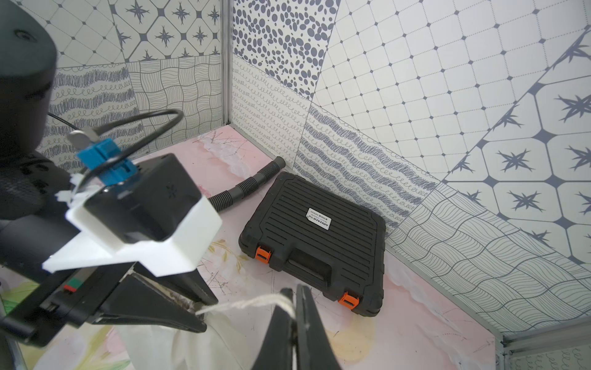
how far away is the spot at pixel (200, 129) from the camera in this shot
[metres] 0.888
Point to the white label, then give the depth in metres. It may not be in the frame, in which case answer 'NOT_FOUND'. (319, 218), 0.590 m
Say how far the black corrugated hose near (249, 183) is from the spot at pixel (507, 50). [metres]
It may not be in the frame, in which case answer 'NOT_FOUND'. 0.639
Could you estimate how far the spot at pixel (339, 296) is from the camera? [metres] 0.484
